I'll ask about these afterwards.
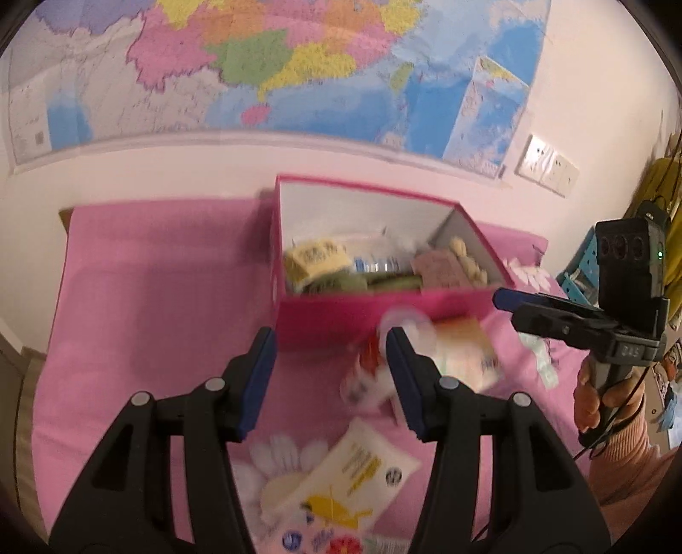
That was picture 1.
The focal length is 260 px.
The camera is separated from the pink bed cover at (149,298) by 0.255 m.
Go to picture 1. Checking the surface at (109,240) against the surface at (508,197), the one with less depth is the surface at (109,240).
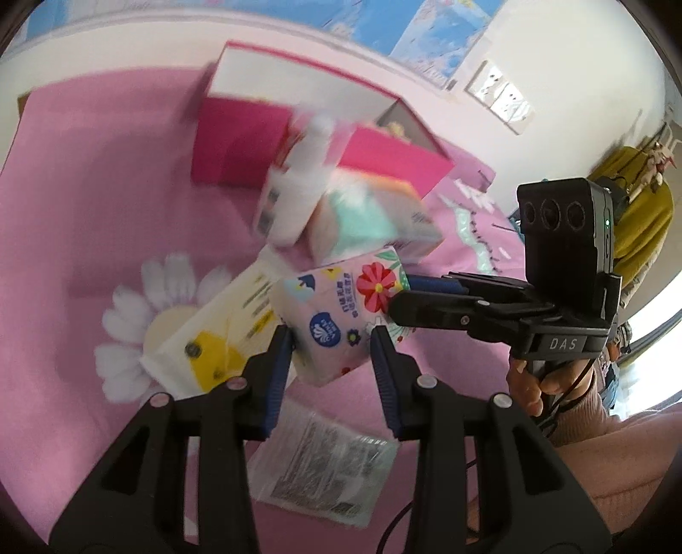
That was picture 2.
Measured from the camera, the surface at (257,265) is 0.187 m away.
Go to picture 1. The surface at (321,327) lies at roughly 0.223 m from the camera.
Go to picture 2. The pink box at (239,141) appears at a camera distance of 0.188 m.
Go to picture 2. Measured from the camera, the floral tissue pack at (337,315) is 0.117 m away.
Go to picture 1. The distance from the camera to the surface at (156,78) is 0.194 m.
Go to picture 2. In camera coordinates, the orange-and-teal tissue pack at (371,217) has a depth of 0.201 m.
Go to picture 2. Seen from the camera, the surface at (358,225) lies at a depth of 0.192 m.
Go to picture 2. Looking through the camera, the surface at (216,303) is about 0.160 m away.
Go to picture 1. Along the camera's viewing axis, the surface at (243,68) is 0.219 m out.
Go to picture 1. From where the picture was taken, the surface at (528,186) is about 0.402 m away.
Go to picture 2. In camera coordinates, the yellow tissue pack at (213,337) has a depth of 0.146 m.
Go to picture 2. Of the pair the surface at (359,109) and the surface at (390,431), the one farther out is the surface at (359,109).
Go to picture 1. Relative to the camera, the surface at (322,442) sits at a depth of 0.192 m.
